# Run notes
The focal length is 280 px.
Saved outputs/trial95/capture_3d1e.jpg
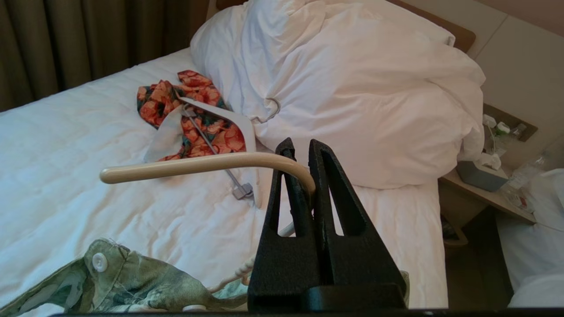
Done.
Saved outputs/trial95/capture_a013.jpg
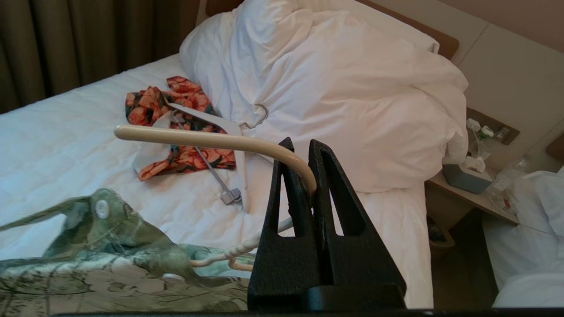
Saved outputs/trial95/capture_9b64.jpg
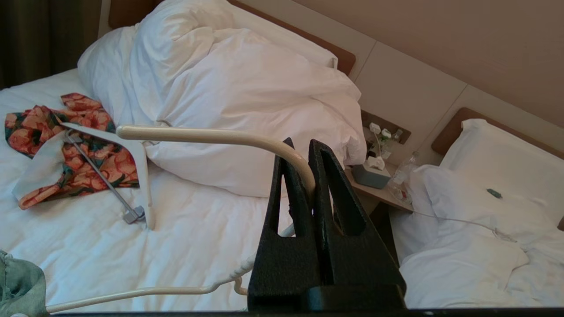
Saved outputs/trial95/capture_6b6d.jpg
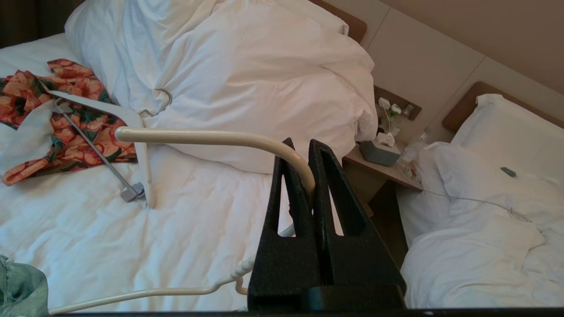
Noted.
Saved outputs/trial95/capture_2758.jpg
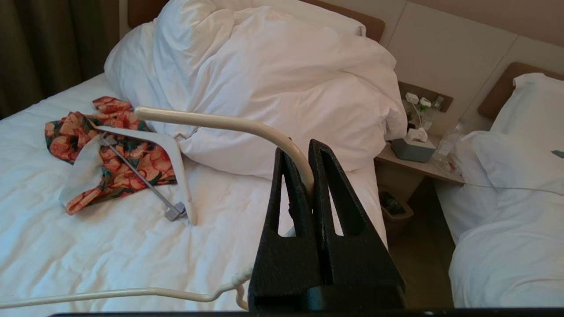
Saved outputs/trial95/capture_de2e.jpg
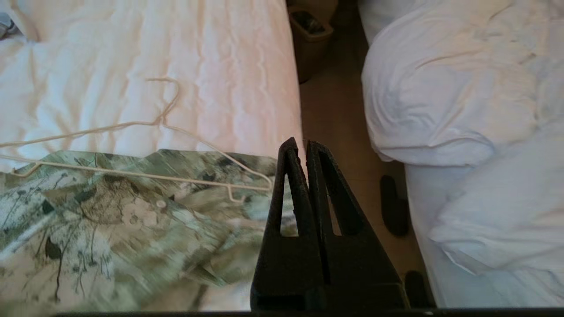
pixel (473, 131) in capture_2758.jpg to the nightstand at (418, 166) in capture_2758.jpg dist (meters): 0.33
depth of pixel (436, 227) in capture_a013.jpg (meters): 1.38
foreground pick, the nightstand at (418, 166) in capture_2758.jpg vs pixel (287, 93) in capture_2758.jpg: pixel (287, 93) in capture_2758.jpg
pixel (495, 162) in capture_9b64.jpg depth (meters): 1.51
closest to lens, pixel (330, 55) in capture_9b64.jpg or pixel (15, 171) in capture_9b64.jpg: pixel (15, 171) in capture_9b64.jpg
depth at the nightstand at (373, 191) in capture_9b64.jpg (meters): 1.45
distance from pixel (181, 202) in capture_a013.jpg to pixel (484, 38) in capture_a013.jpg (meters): 1.49
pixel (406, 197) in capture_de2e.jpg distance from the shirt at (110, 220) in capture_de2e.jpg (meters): 1.14
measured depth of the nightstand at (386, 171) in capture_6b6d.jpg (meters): 1.40
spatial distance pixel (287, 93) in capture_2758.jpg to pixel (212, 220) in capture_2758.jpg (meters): 0.41
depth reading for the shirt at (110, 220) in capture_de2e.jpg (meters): 0.32
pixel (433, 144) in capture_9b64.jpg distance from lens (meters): 1.69
